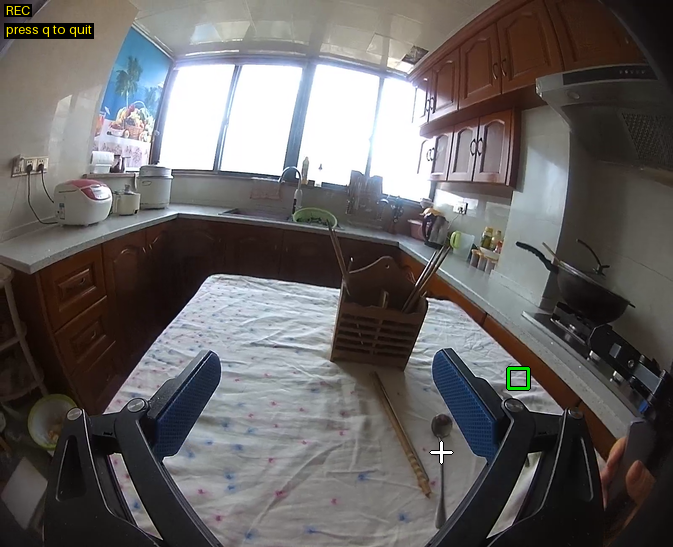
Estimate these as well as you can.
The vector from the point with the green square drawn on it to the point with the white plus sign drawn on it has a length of 12.3 in.
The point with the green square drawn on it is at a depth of 16.4 in.
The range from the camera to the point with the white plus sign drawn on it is 10.2 in.
